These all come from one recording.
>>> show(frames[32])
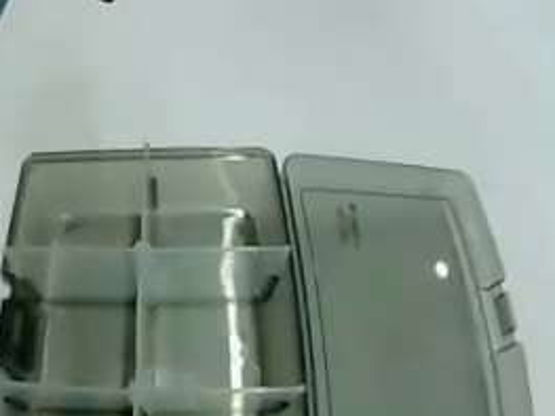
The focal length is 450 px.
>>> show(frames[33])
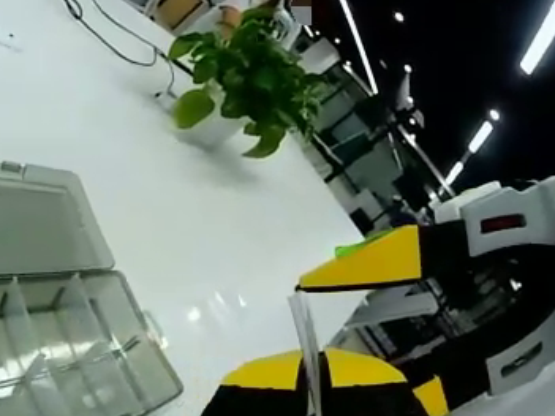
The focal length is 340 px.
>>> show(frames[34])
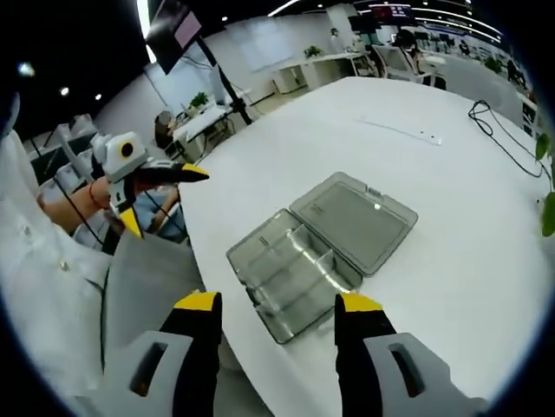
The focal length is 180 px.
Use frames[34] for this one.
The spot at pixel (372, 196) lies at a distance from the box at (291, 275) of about 16.6 centimetres.
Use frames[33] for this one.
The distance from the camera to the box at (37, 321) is 19.9 centimetres.
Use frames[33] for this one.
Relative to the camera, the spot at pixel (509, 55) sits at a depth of 267.4 centimetres.
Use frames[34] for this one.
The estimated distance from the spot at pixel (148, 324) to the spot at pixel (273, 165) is 43.6 centimetres.
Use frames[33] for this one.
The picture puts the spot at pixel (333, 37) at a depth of 515.0 centimetres.
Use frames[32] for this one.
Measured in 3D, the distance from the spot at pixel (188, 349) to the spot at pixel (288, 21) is 27.3 centimetres.
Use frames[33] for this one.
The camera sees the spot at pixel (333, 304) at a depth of 74.7 centimetres.
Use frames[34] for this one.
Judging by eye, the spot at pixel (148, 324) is 18.5 centimetres from the camera.
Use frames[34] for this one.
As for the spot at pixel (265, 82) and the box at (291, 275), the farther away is the spot at pixel (265, 82).
